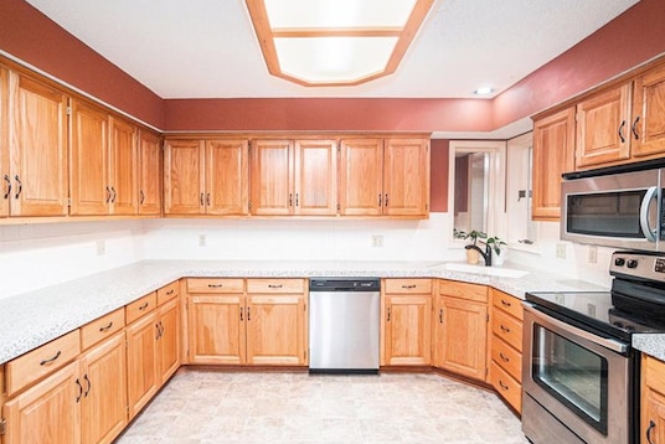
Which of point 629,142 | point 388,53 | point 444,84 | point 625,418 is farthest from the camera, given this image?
point 444,84

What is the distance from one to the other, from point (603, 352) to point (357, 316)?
1.62 metres

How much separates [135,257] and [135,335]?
129cm

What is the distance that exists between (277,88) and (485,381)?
2.92 m

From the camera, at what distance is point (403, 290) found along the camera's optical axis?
289cm

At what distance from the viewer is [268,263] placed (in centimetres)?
318

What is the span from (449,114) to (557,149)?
999mm

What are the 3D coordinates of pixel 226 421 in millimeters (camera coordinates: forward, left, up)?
(2201, 725, -1344)

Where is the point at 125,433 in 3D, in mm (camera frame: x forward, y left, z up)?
(2025, 1320, -1345)

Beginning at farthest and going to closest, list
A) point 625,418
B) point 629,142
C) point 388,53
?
point 388,53 > point 629,142 > point 625,418

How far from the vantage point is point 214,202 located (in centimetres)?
301

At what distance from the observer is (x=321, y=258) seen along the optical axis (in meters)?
3.39

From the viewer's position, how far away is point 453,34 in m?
1.95

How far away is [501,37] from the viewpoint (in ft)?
6.65

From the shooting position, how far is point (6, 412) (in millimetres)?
1179

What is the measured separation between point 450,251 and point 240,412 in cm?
244

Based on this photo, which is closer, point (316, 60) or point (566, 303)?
point (566, 303)

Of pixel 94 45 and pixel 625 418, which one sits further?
pixel 94 45

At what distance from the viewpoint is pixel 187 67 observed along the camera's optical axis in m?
2.33

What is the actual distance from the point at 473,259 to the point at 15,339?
326 centimetres

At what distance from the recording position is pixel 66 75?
5.79 ft

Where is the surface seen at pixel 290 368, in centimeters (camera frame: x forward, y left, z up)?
(291, 38, -129)

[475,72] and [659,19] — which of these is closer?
[659,19]
